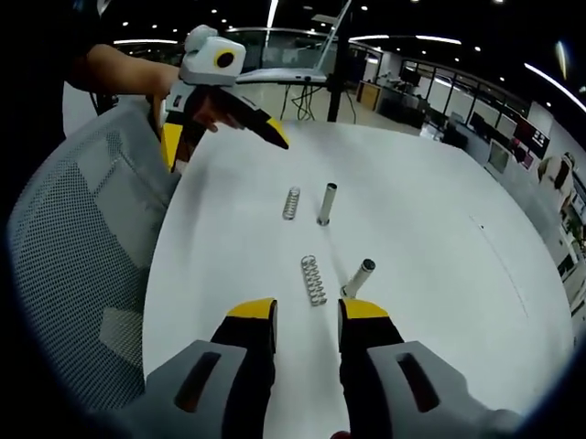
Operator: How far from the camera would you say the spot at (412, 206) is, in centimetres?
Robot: 30.2 centimetres from the camera.
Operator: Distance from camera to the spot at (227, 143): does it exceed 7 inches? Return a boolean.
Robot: true
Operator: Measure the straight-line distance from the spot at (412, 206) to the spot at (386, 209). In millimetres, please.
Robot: It's about 63 millimetres.
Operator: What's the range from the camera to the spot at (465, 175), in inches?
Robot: About 19.2 inches from the camera.
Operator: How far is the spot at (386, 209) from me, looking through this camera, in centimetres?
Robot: About 28.5 centimetres.
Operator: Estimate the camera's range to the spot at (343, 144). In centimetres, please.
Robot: Around 45.7 centimetres.
